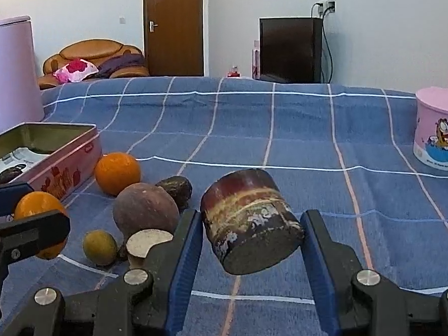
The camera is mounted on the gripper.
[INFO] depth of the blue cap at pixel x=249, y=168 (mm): Blue cap not visible
[INFO] cut brown chunk position in the image: x=250, y=227
